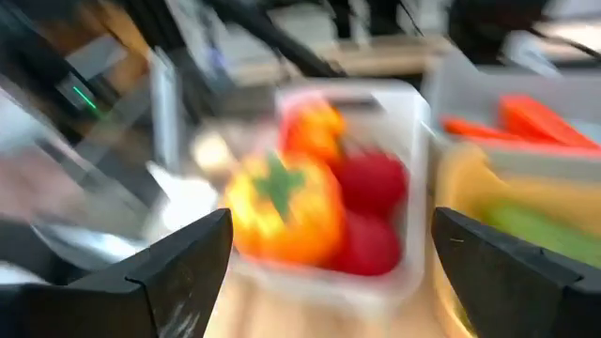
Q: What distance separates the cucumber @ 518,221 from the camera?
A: 22.8 cm.
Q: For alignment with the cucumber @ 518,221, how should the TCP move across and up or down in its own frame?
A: 15.0 cm right, 6.0 cm down.
